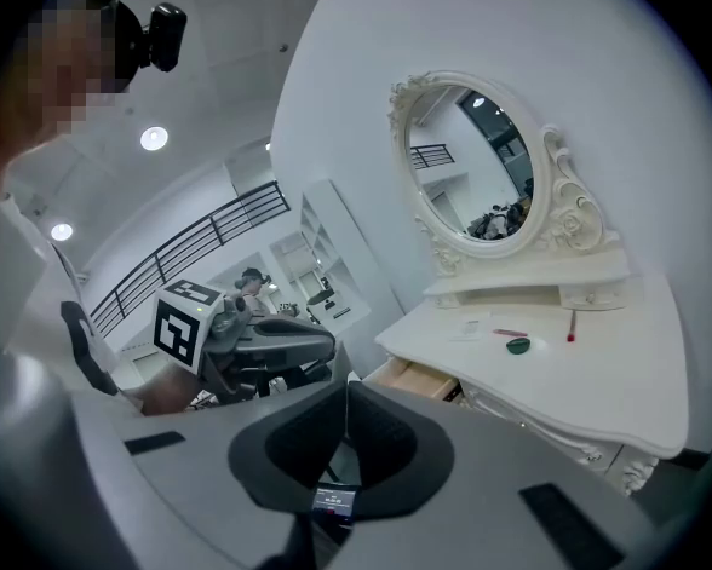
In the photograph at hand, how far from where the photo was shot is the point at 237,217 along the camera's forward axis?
328.6 cm

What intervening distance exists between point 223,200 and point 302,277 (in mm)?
2489

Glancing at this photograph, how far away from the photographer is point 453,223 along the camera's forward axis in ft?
2.332

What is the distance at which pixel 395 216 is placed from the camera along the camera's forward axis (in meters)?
1.018

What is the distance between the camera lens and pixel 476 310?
0.605 metres

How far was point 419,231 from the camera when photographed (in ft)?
2.760

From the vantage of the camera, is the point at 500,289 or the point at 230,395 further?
the point at 500,289

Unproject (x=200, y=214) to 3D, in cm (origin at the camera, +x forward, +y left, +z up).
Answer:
(308.2, 332.0, 155.2)

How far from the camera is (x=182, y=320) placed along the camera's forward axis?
0.400 ft

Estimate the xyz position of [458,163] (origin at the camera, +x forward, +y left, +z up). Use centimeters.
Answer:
(55.6, -37.3, 44.1)

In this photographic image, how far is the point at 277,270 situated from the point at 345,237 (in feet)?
7.558

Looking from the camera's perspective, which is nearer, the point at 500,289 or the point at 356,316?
the point at 500,289

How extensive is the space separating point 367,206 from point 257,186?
3.618 metres

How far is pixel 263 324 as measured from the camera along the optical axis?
0.203 m

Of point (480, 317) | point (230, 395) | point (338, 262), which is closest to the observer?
point (230, 395)

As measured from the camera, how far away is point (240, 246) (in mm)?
3162

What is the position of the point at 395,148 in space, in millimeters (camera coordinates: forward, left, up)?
(662, -167, 571)

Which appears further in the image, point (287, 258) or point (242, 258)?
point (287, 258)

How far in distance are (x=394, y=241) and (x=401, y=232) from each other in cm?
11.5

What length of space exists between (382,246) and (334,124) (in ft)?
2.937

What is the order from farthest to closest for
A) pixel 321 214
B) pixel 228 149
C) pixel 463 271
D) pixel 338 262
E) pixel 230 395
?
1. pixel 228 149
2. pixel 338 262
3. pixel 321 214
4. pixel 463 271
5. pixel 230 395

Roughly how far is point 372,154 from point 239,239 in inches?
129.70

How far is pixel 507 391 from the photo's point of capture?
0.260 metres
